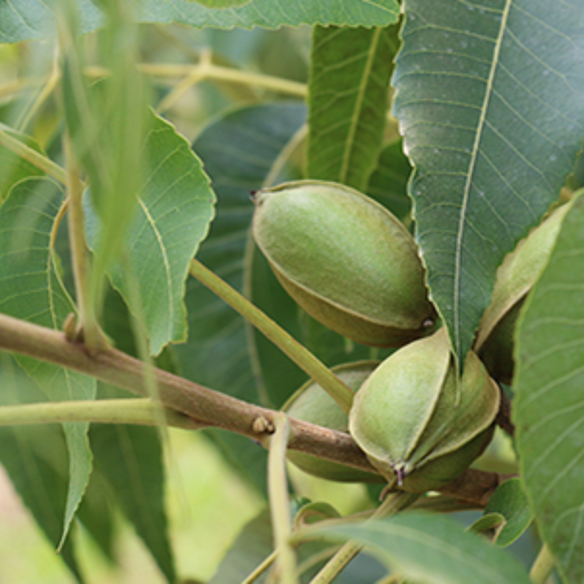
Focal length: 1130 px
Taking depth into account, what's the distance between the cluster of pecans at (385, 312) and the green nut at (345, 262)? roughly 1.3 centimetres
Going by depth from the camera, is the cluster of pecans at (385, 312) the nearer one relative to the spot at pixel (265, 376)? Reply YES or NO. YES
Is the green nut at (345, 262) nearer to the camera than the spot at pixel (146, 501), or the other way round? the green nut at (345, 262)
